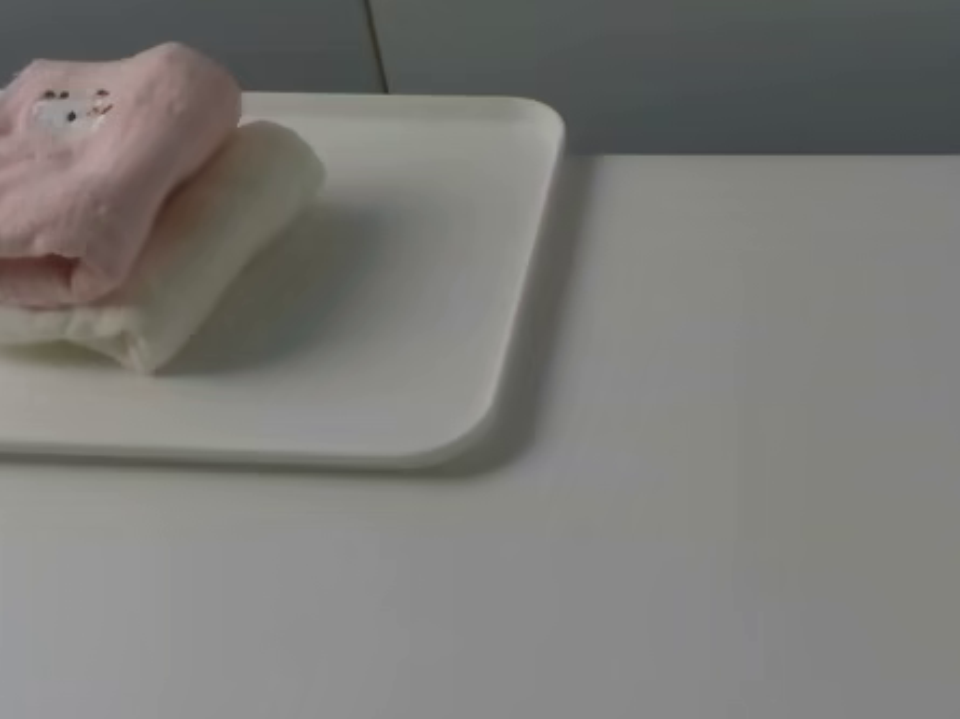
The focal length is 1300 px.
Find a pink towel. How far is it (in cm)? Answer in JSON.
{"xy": [91, 145], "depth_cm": 50.7}
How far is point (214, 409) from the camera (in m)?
0.533
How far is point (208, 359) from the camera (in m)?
0.553
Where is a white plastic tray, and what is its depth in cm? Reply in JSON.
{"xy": [354, 350], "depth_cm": 55.5}
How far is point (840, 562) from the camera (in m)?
0.469
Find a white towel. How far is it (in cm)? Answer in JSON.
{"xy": [264, 178], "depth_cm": 55.9}
